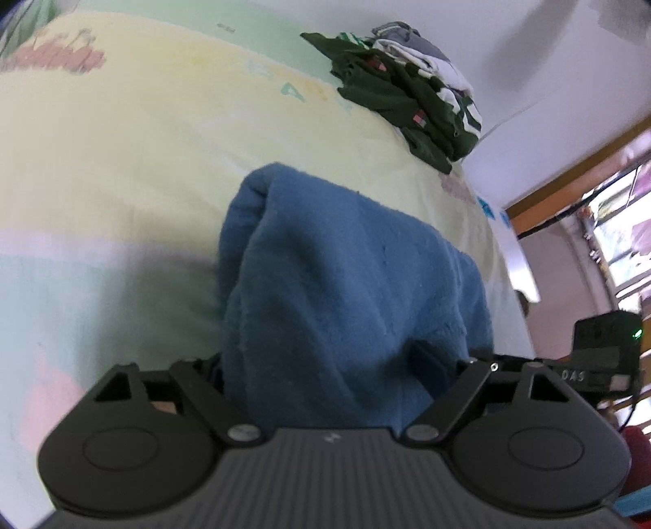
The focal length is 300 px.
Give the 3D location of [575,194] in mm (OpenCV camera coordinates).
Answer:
(1212, -395, 1130)

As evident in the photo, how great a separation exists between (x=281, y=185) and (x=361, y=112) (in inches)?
13.79

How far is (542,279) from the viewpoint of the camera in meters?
1.931

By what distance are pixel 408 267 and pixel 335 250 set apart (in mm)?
41

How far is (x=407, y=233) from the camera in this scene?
14.3 centimetres

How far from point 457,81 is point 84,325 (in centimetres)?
65.1

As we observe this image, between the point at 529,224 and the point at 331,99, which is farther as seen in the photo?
the point at 529,224

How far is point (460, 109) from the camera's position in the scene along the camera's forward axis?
474 millimetres

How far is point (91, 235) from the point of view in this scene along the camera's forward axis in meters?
0.125

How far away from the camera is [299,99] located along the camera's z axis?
0.314 meters

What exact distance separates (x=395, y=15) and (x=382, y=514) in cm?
71.5

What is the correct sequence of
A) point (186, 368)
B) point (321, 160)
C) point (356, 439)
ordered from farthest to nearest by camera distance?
point (321, 160) > point (186, 368) > point (356, 439)

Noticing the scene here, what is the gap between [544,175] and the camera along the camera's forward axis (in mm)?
1077

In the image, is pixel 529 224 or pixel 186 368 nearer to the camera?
pixel 186 368

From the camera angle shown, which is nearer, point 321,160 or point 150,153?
point 150,153

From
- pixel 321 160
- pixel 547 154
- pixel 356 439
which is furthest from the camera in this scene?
pixel 547 154

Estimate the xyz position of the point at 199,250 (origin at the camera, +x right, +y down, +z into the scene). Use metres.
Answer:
(-0.080, -0.013, 0.167)

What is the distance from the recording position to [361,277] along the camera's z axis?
0.117 m

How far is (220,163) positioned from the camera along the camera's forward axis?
204mm

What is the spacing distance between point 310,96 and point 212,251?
26.9cm

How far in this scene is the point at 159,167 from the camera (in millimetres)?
169

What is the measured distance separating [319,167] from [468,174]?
0.932 metres

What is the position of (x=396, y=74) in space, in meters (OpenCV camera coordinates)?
(0.106, -0.341, 0.433)
